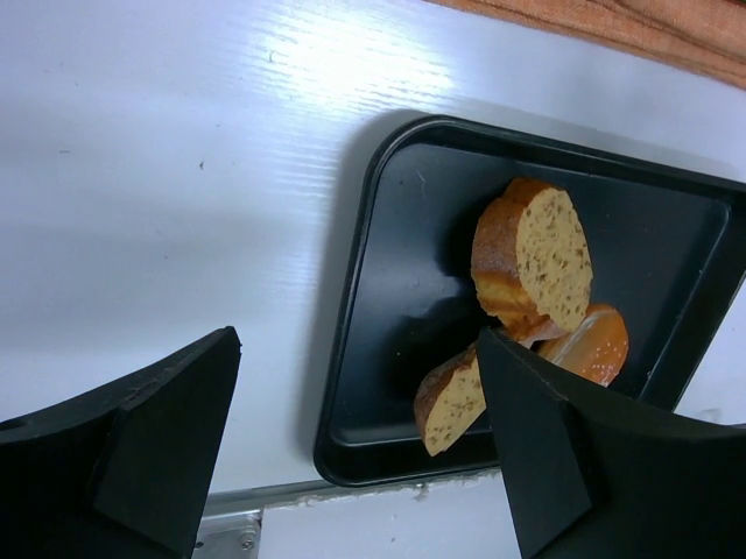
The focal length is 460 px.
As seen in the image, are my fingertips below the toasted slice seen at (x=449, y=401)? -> no
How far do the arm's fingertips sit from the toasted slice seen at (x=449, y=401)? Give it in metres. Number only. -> 0.147
